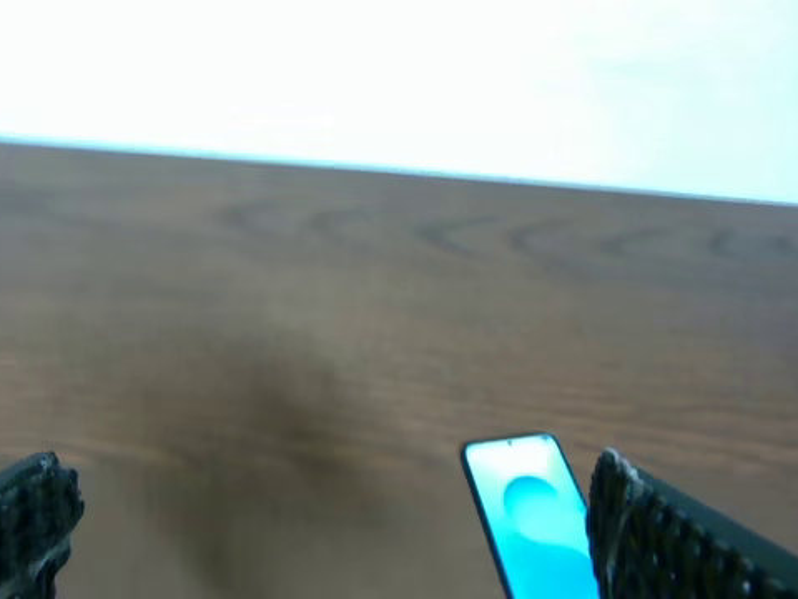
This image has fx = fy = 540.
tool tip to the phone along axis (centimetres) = 21.1
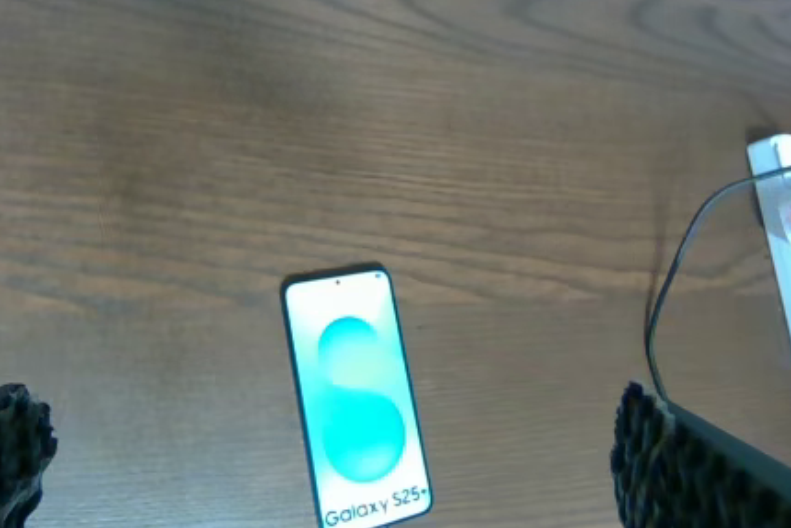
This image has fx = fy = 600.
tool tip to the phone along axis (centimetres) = 21.9
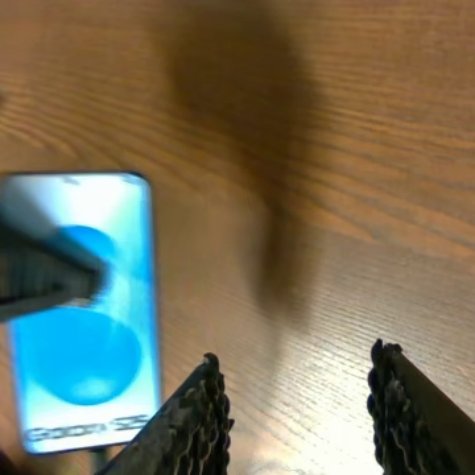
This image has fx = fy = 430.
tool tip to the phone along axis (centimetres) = 10.9
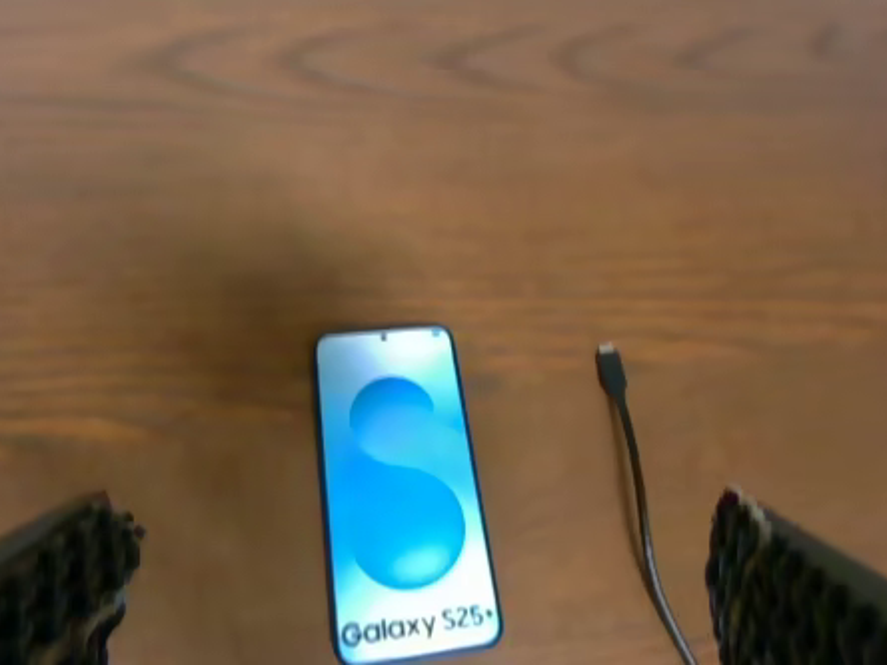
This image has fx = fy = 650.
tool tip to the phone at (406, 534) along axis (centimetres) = 15.2
